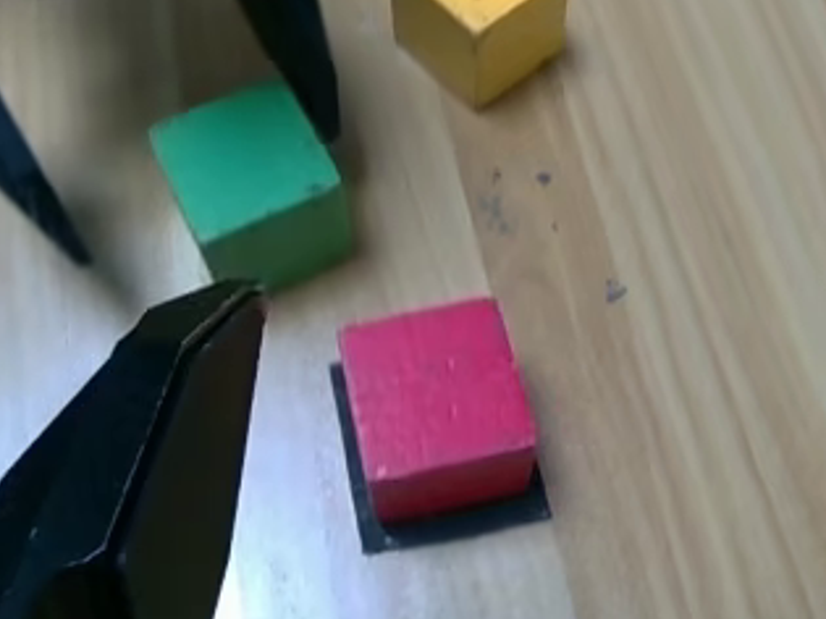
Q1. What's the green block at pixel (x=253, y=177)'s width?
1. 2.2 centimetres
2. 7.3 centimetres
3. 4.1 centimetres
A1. 3. 4.1 centimetres

